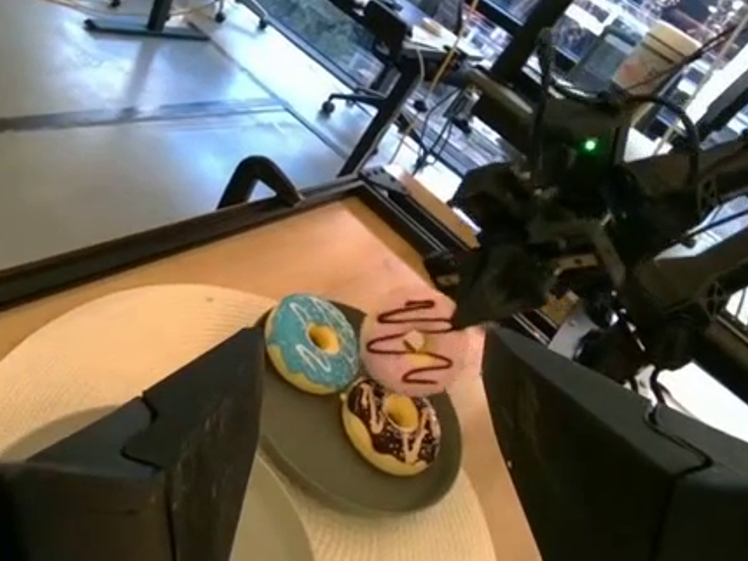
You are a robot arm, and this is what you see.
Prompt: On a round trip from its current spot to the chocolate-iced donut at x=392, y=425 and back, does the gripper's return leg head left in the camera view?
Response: yes

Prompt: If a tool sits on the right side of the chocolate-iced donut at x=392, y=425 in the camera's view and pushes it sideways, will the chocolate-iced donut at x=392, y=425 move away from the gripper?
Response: no

